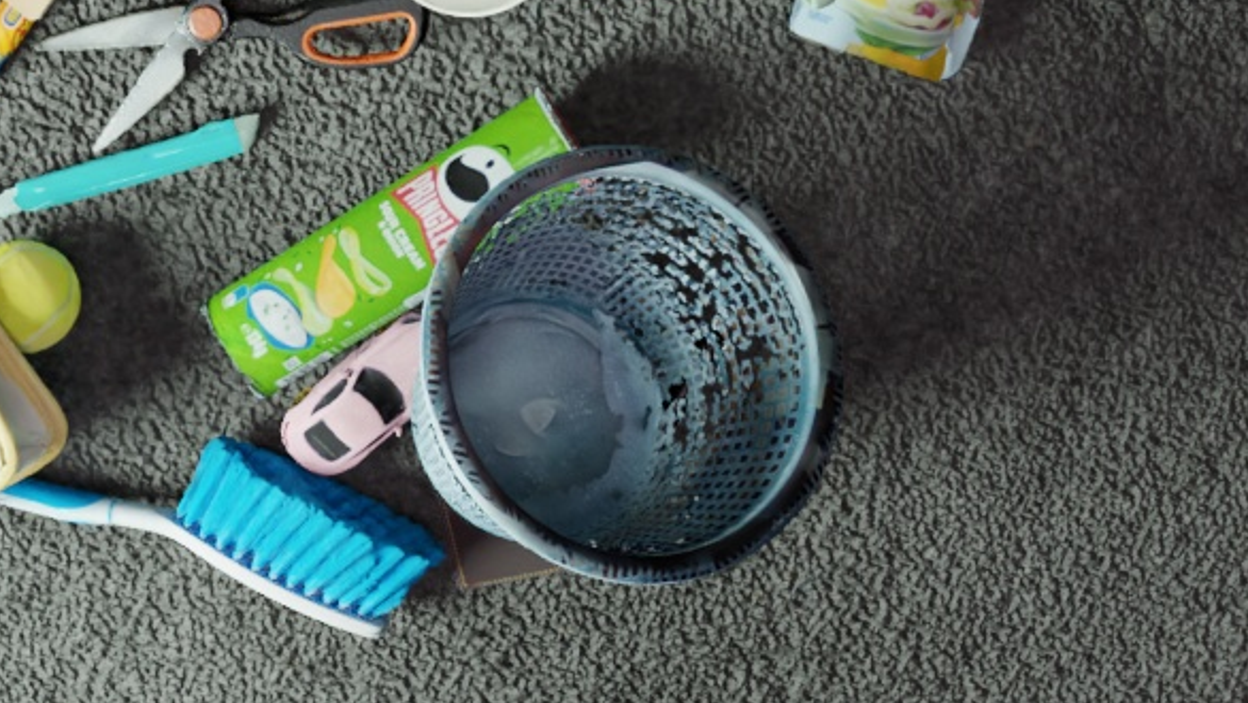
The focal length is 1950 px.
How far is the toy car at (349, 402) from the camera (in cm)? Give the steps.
Edge pixels: (281, 443), (420, 331)
Actual size across the view ≈ 10.8 cm
Apparent size = √((420 - 281)² + (443 - 331)²) = 179 px
Depth = focal length · actual size / apparent size = 1950 · 10.8 / 179 = 117.7 cm
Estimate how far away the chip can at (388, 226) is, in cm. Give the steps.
Edge pixels: (227, 357), (569, 140)
Actual size across the view ≈ 23.4 cm
Apparent size = √((569 - 227)² + (357 - 140)²) = 405 px
Depth = focal length · actual size / apparent size = 1950 · 23.4 / 405 = 112.7 cm
